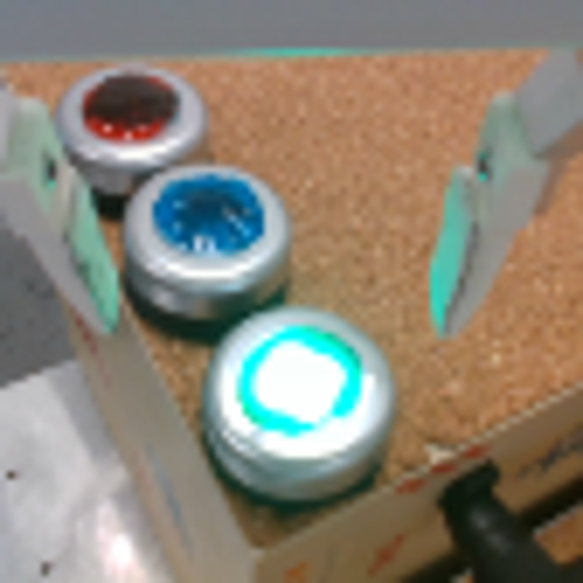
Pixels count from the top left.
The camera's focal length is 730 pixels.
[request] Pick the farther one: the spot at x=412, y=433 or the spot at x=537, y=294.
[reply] spot at x=537, y=294
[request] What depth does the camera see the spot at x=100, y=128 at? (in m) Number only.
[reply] 0.311
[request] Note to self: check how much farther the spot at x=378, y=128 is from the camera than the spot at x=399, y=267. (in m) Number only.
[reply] 0.056
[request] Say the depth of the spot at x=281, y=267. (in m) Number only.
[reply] 0.287
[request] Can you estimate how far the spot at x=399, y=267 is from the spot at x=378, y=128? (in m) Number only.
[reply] 0.093
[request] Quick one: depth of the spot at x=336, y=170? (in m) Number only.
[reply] 0.363
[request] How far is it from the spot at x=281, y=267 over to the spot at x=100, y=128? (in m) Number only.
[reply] 0.100
